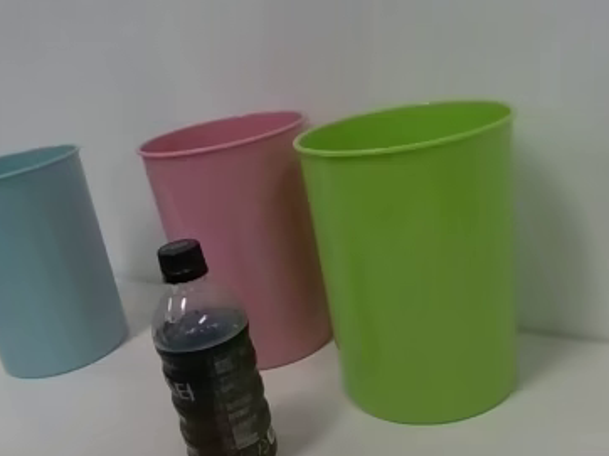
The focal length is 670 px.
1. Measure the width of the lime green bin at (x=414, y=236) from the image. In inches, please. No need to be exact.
5 inches
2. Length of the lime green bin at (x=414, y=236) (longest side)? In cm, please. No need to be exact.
27 centimetres
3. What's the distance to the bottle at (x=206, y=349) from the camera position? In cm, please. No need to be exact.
45 centimetres
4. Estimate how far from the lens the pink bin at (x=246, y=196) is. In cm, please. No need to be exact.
58 centimetres
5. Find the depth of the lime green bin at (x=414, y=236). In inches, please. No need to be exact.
18 inches
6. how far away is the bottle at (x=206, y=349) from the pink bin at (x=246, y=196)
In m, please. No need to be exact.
0.18 metres
